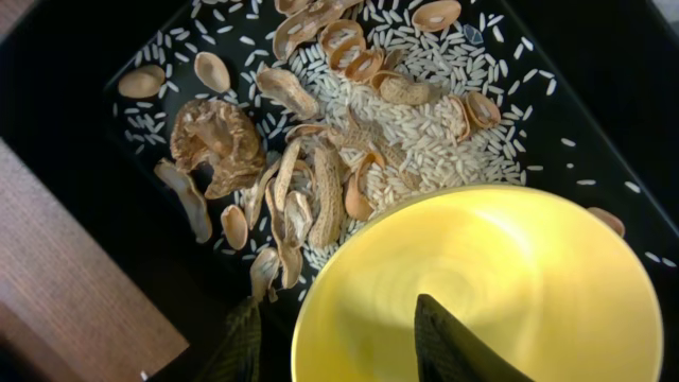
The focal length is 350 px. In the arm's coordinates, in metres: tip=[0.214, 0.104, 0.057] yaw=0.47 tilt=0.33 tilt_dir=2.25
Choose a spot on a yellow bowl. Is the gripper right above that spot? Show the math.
Yellow bowl: at (524, 265)
Going straight down, the gripper lands at: (347, 248)
Offset right in the image: about 0.075 m
Offset up in the image: about -0.003 m
Image right, in the arm's axes = (cos(yaw), sin(yaw)) = (cos(0.47), sin(0.47)) = (0.892, 0.453)
Image up, in the arm's axes = (-sin(yaw), cos(yaw)) = (-0.453, 0.892)
Move = offset right * image right + offset up * image up = 0.075 * (0.892, 0.453) + (-0.003) * (-0.453, 0.892) = (0.068, 0.031) m
New position = tip + move = (0.214, 0.104) + (0.068, 0.031) = (0.282, 0.135) m
Distance to move = sqrt(0.068^2 + 0.031^2) = 0.075 m
Lined up (within 0.02 m)? 0.075 >= 0.02, so no
